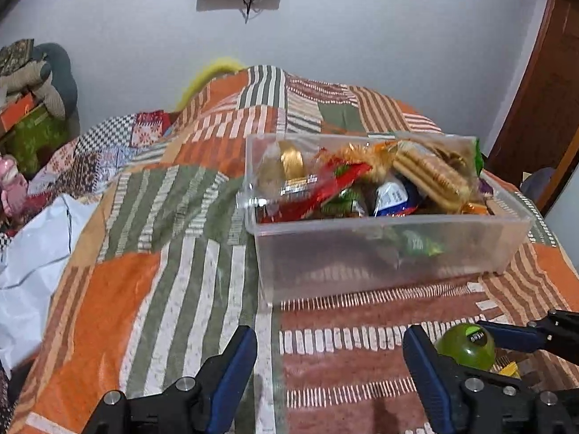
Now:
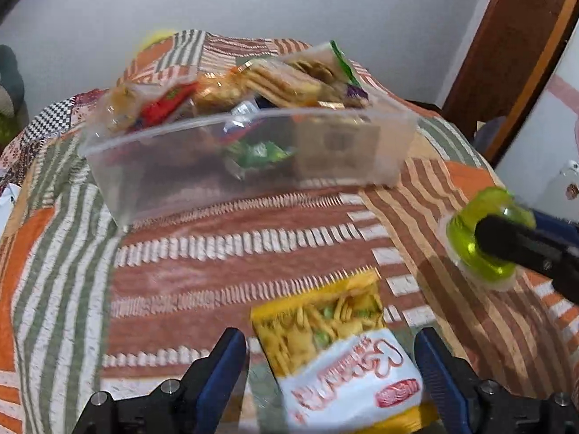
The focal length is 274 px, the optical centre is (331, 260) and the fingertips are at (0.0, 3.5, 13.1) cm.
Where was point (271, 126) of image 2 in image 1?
[436, 227]
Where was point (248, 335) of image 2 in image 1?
[415, 426]
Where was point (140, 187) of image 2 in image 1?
[295, 267]
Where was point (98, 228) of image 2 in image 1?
[229, 295]
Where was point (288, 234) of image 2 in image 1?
[440, 326]
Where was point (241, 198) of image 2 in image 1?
[395, 286]
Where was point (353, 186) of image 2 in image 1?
[475, 274]
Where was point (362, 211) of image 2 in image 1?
[485, 299]
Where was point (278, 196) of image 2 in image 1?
[427, 286]
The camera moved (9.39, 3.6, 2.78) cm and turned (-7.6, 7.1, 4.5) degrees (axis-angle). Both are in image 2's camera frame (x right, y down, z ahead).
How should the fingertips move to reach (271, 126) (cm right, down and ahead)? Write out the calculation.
Same point in image 1: (436, 227)
Lens distortion: too large to triangulate
Estimated depth: about 15.9 cm
Right of the camera: about -3.9 cm
Down from the camera: about -8.7 cm
Offset = (right, down, depth) - fingertips = (-3.9, -8.7, 15.9) - (0.0, 3.5, 13.1) = (-3.9, -12.2, 2.8) cm
Would the fingertips close on that exact spot? no
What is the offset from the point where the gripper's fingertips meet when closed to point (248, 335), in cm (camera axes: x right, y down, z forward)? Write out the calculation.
Same point in image 1: (415, 426)
Lens distortion: too large to triangulate
Estimated depth: about 13.4 cm
Right of the camera: about -4.3 cm
Down from the camera: about 3.9 cm
Offset = (right, down, depth) - fingertips = (-4.3, 3.9, 13.4) - (0.0, 3.5, 13.1) = (-4.3, 0.4, 0.3) cm
Would the fingertips close on that exact spot? maybe
